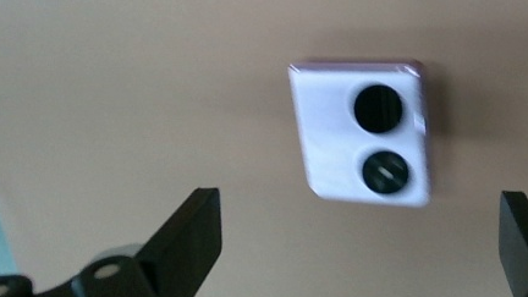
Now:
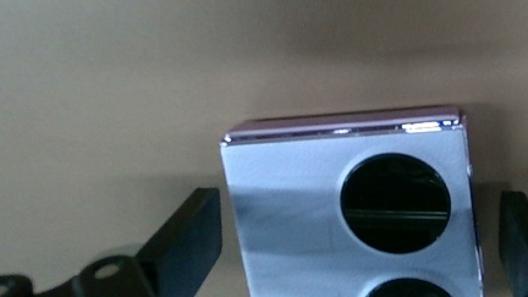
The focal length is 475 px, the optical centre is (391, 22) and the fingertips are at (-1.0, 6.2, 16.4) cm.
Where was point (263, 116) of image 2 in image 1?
[314, 54]
